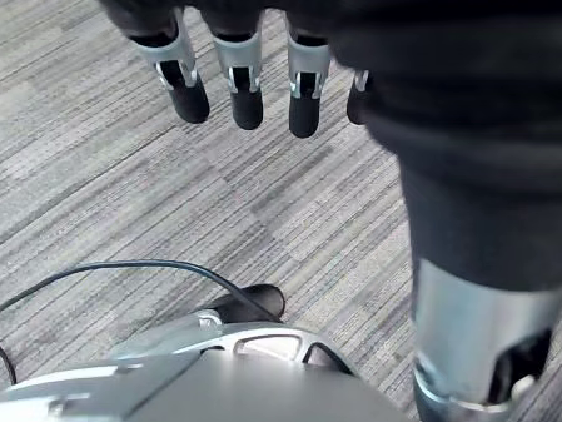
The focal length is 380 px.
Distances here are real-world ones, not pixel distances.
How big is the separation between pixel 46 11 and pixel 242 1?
2.495ft

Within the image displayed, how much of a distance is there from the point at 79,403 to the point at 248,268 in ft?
1.496

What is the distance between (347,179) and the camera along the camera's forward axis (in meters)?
0.600

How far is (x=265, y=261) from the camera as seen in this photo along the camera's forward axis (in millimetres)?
565

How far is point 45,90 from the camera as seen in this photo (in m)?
0.608

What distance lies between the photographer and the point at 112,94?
613mm

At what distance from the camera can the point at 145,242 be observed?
0.562 metres

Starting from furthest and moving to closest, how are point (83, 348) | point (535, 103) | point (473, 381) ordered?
point (83, 348), point (473, 381), point (535, 103)

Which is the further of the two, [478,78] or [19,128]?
[19,128]

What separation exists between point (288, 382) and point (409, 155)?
9.3cm

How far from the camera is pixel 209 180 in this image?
0.588 m

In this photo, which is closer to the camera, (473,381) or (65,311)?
(473,381)

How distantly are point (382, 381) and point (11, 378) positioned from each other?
0.487 m

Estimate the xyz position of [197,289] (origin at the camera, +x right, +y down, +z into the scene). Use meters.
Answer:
(-0.119, 0.112, 0.550)

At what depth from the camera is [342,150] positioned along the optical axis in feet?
2.007

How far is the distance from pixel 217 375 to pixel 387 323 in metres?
0.475

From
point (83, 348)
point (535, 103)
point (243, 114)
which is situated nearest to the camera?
point (535, 103)

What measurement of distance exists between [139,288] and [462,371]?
532 mm

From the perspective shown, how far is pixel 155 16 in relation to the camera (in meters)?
0.085

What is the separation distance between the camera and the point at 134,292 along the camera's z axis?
1.788ft

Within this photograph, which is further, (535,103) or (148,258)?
(148,258)

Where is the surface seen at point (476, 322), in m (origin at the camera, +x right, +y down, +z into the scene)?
(0.035, 0.020, 0.068)

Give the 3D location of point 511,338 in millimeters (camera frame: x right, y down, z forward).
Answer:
(41, 23, 67)
